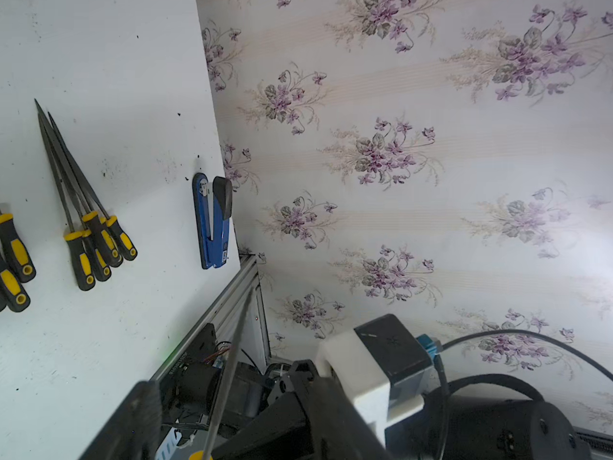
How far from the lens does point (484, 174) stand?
0.612 meters

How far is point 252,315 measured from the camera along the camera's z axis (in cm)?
76.7

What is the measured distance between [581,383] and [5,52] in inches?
37.97

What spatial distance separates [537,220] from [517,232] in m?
0.032

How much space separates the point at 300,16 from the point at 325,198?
1.049 feet

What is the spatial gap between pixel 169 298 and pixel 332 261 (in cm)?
37.2

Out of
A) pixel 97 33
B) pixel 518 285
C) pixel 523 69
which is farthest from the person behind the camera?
pixel 518 285

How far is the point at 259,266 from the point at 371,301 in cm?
25.8

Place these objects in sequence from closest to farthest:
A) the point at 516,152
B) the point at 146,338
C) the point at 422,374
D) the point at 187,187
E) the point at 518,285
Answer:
the point at 422,374 < the point at 146,338 < the point at 187,187 < the point at 516,152 < the point at 518,285

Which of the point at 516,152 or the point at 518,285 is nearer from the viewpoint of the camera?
the point at 516,152

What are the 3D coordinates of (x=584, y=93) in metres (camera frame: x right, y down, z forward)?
(0.381, -0.183, 0.544)

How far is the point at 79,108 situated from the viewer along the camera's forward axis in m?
0.310

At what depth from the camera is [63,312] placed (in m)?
0.304

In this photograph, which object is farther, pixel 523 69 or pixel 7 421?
pixel 523 69

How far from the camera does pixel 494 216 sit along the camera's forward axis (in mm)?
633

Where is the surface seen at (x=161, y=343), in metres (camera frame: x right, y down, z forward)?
(-0.217, 0.158, 0.459)

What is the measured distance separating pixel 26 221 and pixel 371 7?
1.876ft

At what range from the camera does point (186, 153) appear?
1.640ft

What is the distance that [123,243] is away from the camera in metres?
0.365

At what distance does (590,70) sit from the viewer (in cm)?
53.2

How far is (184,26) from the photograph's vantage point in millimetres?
483

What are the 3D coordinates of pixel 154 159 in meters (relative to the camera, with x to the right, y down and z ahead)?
(-0.219, -0.094, 0.428)

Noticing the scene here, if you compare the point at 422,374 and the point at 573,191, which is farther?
the point at 573,191
